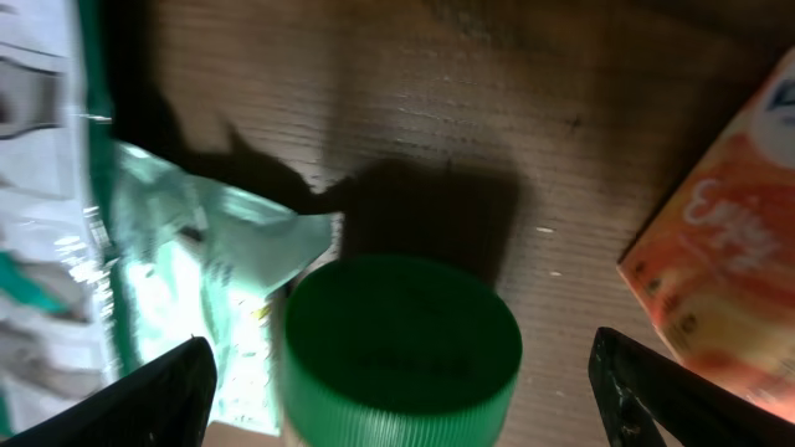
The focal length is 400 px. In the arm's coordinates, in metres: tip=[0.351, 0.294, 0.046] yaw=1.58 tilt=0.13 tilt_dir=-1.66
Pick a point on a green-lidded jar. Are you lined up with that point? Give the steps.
Green-lidded jar: pixel (401, 352)
Going straight down, the gripper lands at: (392, 369)
Gap right in the image ~ 0.002 m
Gap up in the image ~ 0.002 m
Image right, in the arm's axes = (cos(yaw), sin(yaw)) = (cos(1.58), sin(1.58)) = (-0.009, 1.000)
Image up, in the arm's axes = (-sin(yaw), cos(yaw)) = (-1.000, -0.009)
Move = gap right * image right + gap up * image up = 0.002 * (-0.009, 1.000) + 0.002 * (-1.000, -0.009) = (-0.002, 0.002) m
Target = tip + move = (0.351, 0.294) + (-0.002, 0.002) = (0.349, 0.296) m
Distance to move = sqrt((-0.002)**2 + 0.002**2) = 0.003 m
Lined up (within 0.02 m)? 0.003 < 0.02, so yes
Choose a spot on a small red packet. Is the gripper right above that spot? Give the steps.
Small red packet: pixel (708, 262)
Going straight down, the gripper lands at: (392, 369)
Gap right in the image ~ 0.076 m
Gap up in the image ~ 0.021 m
Image right, in the arm's axes = (cos(yaw), sin(yaw)) = (cos(1.58), sin(1.58)) = (-0.009, 1.000)
Image up, in the arm's axes = (-sin(yaw), cos(yaw)) = (-1.000, -0.009)
Move = gap right * image right + gap up * image up = 0.076 * (-0.009, 1.000) + 0.021 * (-1.000, -0.009) = (-0.022, 0.076) m
Target = tip + move = (0.351, 0.294) + (-0.022, 0.076) = (0.329, 0.370) m
Distance to move = sqrt((-0.022)**2 + 0.076**2) = 0.079 m
Lined up (within 0.02 m)? 0.079 >= 0.02, so no
